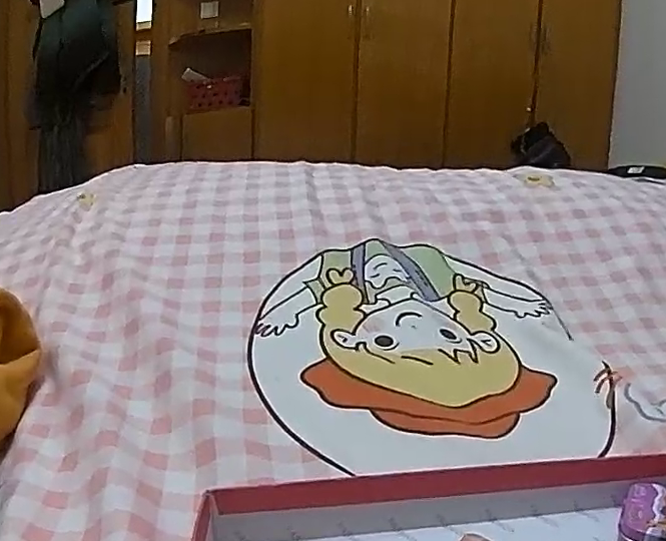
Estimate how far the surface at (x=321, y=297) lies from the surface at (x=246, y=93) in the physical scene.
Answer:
Estimated: 249.0 centimeters.
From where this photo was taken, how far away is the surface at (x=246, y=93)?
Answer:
About 284.1 centimeters.
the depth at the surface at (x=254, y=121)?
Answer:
It's 262.5 centimeters away.
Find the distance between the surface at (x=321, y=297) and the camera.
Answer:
54.8 centimeters from the camera.
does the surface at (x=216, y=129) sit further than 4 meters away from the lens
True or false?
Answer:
False.
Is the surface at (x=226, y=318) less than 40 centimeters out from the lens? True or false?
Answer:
False.
